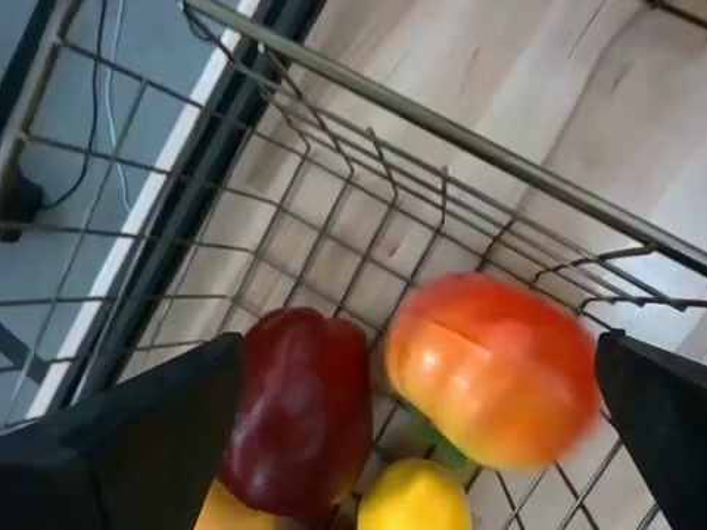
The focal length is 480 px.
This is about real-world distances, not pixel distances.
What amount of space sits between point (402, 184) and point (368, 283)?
0.052 metres

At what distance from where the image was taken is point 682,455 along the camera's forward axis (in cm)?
7.7

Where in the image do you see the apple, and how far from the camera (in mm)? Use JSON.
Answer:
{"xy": [295, 412], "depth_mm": 183}

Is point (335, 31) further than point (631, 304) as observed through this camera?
Yes

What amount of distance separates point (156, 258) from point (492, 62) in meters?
0.196

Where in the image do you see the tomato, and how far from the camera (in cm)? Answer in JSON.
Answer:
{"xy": [492, 370], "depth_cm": 14.6}

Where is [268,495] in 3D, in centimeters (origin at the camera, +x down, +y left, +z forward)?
(8.9, 3.2, 18.4)

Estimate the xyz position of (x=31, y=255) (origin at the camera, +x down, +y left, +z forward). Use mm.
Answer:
(-25, 862, 1319)

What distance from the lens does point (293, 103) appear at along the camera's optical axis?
0.246 meters

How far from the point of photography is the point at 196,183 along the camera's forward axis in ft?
0.822

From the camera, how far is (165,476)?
0.076m

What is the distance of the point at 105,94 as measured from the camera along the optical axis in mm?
1217

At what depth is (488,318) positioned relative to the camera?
15.4 centimetres

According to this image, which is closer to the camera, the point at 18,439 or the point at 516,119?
the point at 18,439

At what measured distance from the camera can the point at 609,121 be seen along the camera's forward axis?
0.210 m

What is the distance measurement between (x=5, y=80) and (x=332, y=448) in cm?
153.3

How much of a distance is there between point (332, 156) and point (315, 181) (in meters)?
0.015

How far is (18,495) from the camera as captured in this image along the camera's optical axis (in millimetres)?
50

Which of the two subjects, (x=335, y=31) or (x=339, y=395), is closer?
(x=339, y=395)
